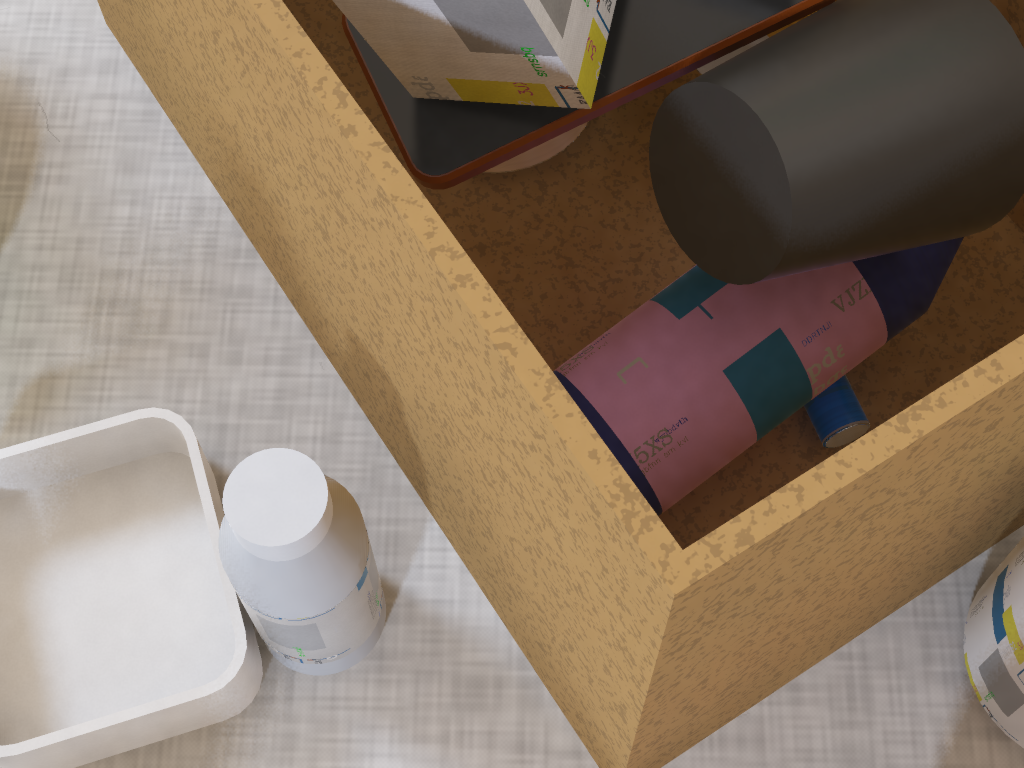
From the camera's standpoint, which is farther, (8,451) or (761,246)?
(8,451)

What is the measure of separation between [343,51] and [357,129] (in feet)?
0.95

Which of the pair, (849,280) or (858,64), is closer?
(858,64)

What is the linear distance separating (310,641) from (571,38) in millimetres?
207

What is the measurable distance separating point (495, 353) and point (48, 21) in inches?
15.41

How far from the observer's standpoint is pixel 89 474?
0.57 metres

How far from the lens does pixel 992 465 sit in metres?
0.42

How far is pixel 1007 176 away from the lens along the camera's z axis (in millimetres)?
455

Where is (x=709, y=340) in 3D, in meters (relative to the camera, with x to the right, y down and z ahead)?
(0.064, -0.014, 0.508)

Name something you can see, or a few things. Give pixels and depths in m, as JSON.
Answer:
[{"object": "cup", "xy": [845, 139], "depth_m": 0.424}]

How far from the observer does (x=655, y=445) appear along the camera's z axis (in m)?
0.50

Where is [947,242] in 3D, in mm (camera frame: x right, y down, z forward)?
(147, -48, 527)

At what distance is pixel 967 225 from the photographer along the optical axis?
1.533 ft

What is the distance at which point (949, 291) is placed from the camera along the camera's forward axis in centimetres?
59.6

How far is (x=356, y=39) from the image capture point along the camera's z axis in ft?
1.57

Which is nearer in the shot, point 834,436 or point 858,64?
point 858,64

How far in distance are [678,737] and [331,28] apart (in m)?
0.33

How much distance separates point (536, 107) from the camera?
465mm
